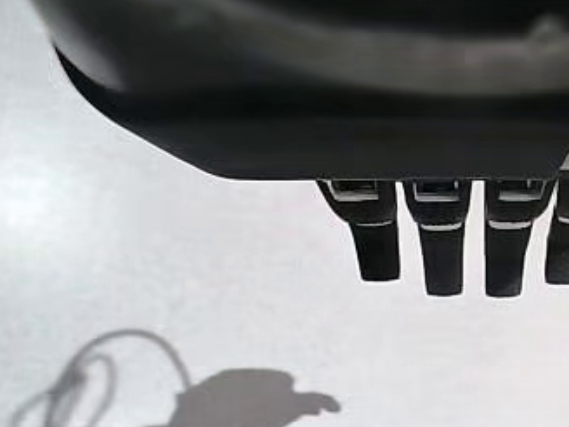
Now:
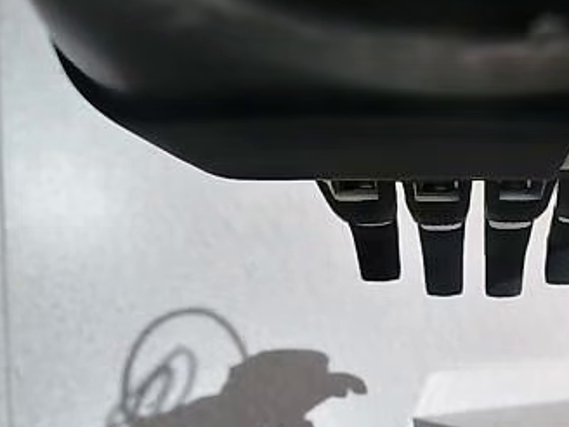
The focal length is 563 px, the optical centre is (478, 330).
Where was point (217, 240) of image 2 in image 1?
[144, 267]
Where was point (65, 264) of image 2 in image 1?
out of view
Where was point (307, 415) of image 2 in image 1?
out of view
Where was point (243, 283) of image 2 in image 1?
[165, 317]
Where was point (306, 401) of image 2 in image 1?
out of view
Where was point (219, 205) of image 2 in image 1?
[153, 231]
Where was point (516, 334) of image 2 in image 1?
[461, 403]
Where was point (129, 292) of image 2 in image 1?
[29, 313]
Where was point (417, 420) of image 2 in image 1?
out of view
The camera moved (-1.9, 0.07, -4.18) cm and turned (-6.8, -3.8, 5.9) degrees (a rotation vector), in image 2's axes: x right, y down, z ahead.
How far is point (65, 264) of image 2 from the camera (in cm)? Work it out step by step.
Same point in image 1: out of view, so can't triangulate
Estimated depth ≈ 55.5 cm
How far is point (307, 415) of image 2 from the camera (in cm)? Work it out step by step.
Same point in image 1: out of view, so can't triangulate
Estimated depth ≈ 61.5 cm
